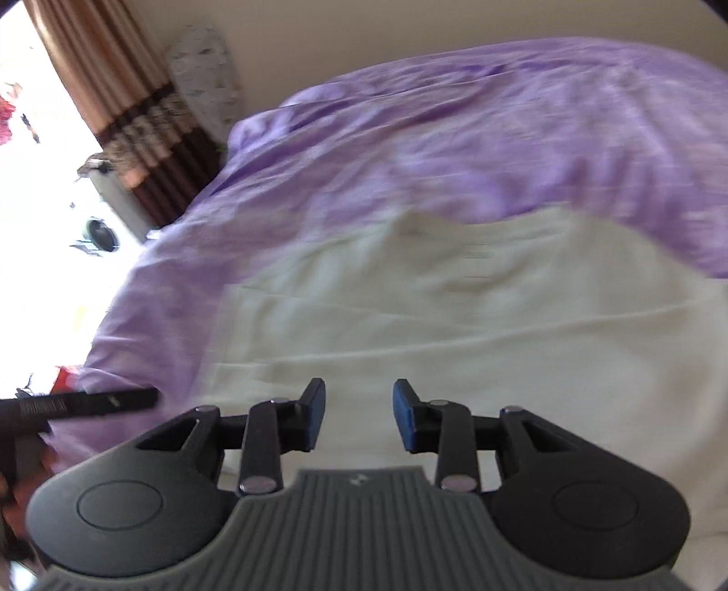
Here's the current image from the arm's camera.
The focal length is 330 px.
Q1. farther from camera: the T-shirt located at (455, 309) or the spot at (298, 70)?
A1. the spot at (298, 70)

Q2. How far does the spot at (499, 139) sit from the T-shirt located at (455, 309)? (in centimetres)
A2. 28.2 cm

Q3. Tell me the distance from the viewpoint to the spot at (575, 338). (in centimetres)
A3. 21.6 cm

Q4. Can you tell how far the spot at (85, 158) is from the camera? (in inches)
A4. 54.7 in

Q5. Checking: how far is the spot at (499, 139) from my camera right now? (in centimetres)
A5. 39.6 cm

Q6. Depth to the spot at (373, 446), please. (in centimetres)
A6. 22.0 cm

